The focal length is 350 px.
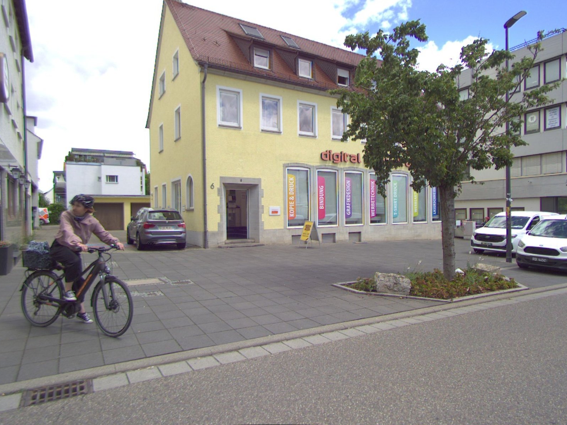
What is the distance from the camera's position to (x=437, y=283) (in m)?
7.61

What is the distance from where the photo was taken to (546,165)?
28920 millimetres

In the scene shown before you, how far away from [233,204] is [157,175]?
571 centimetres

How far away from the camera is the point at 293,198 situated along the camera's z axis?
55.1ft

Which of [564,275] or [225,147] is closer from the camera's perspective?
[564,275]

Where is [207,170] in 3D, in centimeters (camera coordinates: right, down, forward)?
(-320, -169, 1448)

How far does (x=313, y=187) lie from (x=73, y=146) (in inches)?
1667

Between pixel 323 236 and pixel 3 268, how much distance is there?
13.1m

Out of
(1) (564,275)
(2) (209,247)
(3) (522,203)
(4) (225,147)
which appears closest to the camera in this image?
(1) (564,275)

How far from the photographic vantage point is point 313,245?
15280mm

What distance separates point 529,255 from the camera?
1059 centimetres

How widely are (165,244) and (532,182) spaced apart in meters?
26.1

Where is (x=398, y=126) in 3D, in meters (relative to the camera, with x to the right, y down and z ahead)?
(2.09, -1.50, 6.42)

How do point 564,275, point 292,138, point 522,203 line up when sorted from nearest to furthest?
point 564,275 → point 292,138 → point 522,203

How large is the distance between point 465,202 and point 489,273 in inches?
976

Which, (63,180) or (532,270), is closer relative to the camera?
(532,270)

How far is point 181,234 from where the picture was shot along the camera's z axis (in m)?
13.8

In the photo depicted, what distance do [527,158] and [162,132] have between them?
2947cm

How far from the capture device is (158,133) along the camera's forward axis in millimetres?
21043

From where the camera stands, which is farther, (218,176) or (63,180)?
(63,180)

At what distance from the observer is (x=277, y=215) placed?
641 inches

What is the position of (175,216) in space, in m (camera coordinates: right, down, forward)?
(-4.31, 0.14, 13.79)

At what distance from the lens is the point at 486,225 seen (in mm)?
14801
